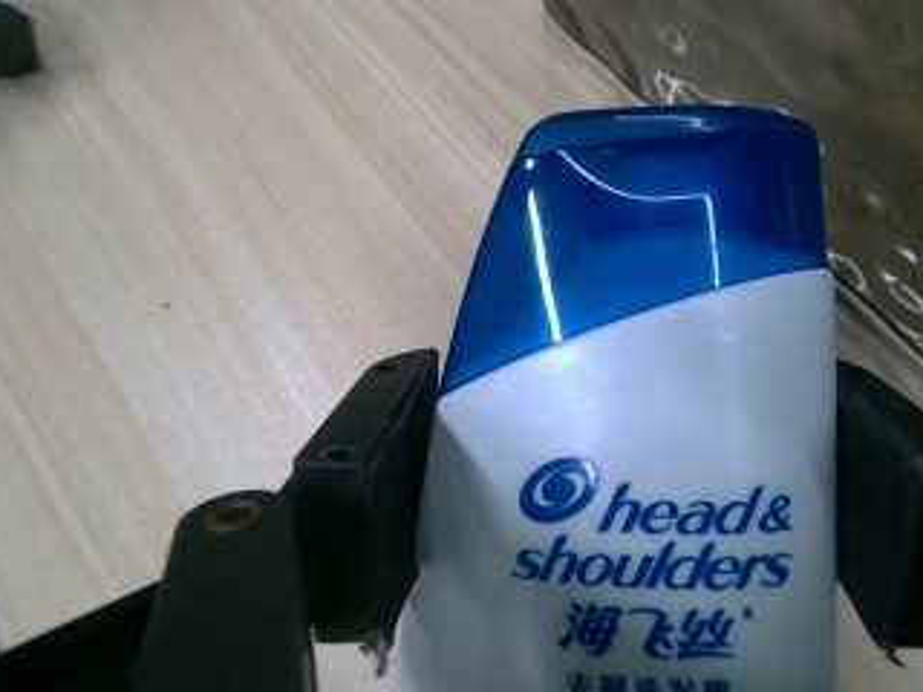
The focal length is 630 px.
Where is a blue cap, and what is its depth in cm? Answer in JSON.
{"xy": [659, 203], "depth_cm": 7.6}
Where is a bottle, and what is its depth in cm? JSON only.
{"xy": [630, 506], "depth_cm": 7.6}
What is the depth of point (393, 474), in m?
0.075
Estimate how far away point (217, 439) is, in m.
0.148
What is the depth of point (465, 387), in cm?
8.1
